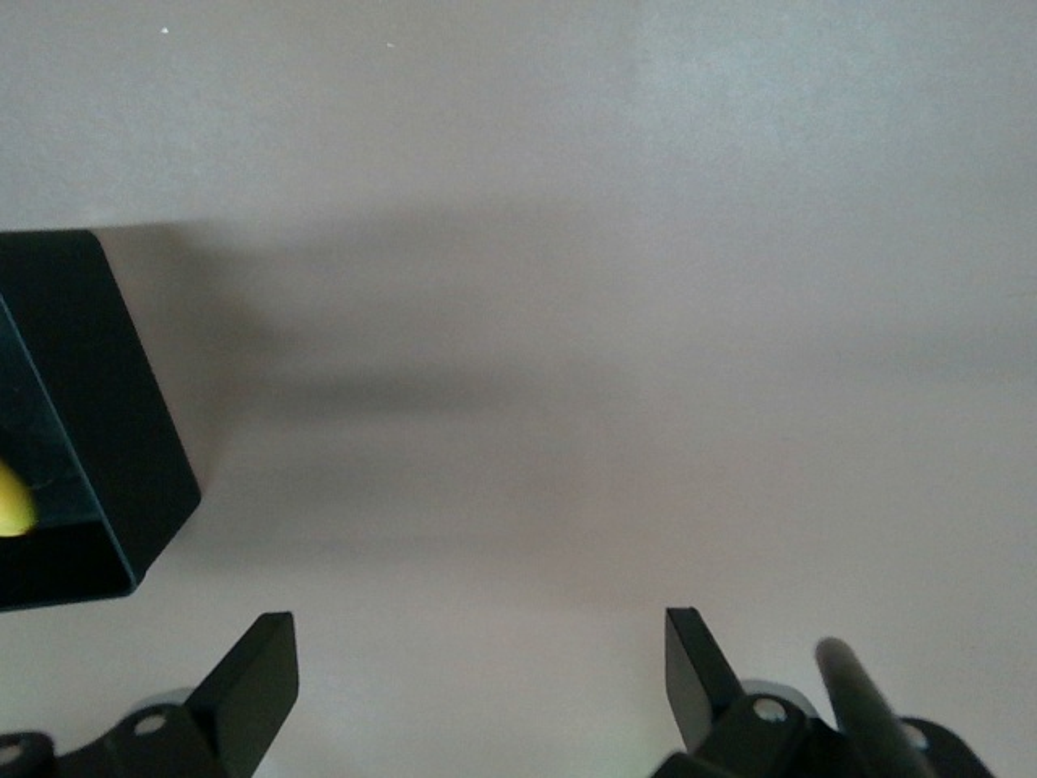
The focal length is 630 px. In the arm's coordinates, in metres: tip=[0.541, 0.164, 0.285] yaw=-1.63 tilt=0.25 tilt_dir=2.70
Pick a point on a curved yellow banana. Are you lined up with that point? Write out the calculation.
Curved yellow banana: pixel (17, 498)
Going straight down, the gripper lands at: (541, 334)
Gap right in the picture ≈ -0.371 m
Gap up in the picture ≈ -0.107 m
Picture right, in the arm's axes = (cos(yaw), sin(yaw)) = (cos(-1.63), sin(-1.63)) = (-0.059, -0.998)
Picture up, in the arm's axes = (-sin(yaw), cos(yaw)) = (0.998, -0.059)
Move = gap right × picture right + gap up × picture up = -0.371 × (-0.059, -0.998) + (-0.107) × (0.998, -0.059) = (-0.085, 0.377) m
New position = tip + move = (0.541, 0.164) + (-0.085, 0.377) = (0.456, 0.541) m
Length of the move = √((-0.085)² + 0.377²) = 0.386 m
Lined up (within 0.02 m)? 0.386 ≥ 0.02, so no
